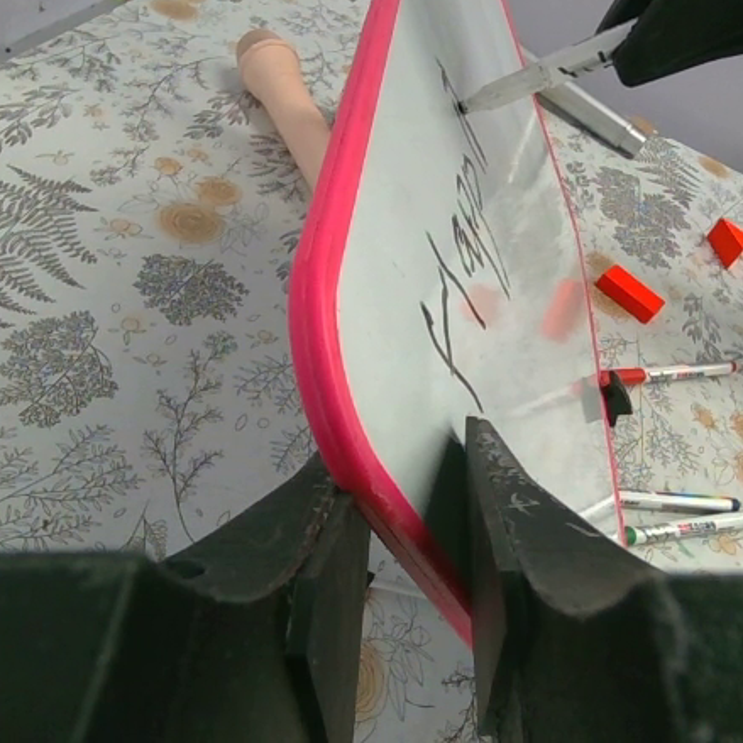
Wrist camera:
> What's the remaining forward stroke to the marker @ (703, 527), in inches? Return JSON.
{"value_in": 4.4}
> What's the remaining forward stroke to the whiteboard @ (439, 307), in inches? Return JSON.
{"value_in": 1.0}
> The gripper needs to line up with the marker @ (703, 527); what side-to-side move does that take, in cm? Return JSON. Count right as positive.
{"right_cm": 16.7}
